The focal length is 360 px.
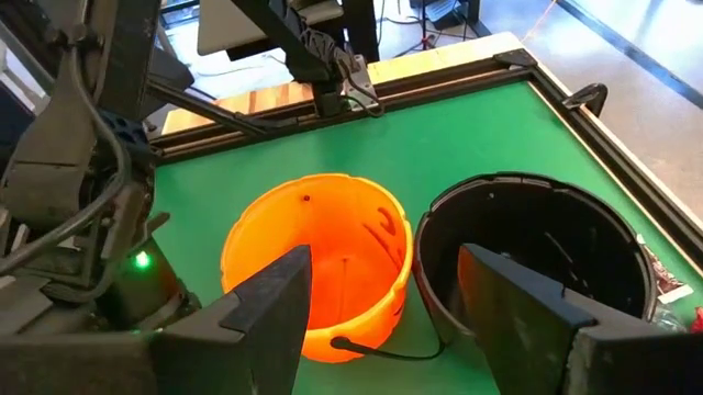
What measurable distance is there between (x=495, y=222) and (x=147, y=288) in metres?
0.319

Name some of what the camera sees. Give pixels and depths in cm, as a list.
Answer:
- orange bucket (320, 263): 45.0 cm

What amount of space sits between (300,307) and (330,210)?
323 mm

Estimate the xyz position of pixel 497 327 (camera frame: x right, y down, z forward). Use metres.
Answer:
(0.033, 0.030, 0.083)

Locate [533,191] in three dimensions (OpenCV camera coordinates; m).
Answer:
(0.169, -0.007, 0.341)

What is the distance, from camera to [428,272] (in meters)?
0.361

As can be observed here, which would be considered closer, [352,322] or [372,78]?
[352,322]

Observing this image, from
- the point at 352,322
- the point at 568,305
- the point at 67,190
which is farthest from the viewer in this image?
the point at 352,322

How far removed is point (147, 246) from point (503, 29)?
9.514 feet

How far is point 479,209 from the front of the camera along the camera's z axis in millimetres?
363

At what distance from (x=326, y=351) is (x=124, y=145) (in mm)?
217

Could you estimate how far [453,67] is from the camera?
68.7cm

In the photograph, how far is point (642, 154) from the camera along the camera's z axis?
161.7 centimetres

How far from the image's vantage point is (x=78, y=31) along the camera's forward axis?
224 millimetres

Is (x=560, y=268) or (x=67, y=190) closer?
(x=67, y=190)

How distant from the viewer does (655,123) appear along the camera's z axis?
173.0 cm

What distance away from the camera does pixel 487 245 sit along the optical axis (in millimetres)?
382

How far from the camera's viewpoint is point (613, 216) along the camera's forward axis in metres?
0.296
